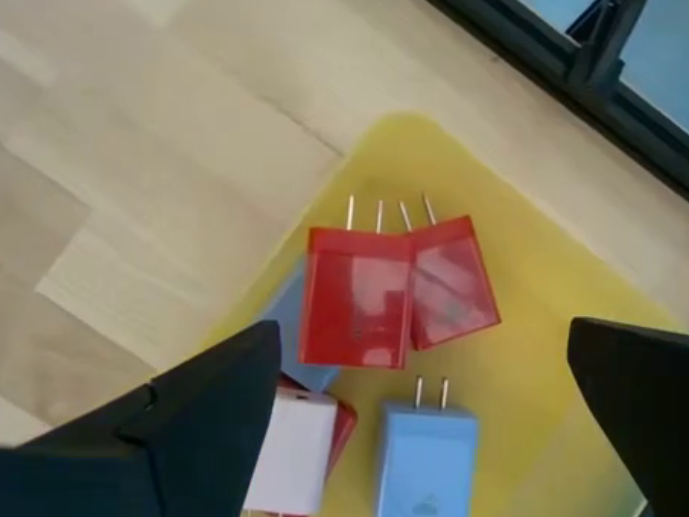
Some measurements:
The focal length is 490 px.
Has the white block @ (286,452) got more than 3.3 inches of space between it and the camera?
yes

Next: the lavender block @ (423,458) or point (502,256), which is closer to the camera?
lavender block @ (423,458)

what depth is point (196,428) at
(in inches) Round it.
3

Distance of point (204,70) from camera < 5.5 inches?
no

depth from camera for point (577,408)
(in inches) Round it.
10

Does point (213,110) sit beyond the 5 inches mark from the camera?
yes

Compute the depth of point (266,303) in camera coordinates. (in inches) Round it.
10

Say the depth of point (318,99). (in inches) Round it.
10

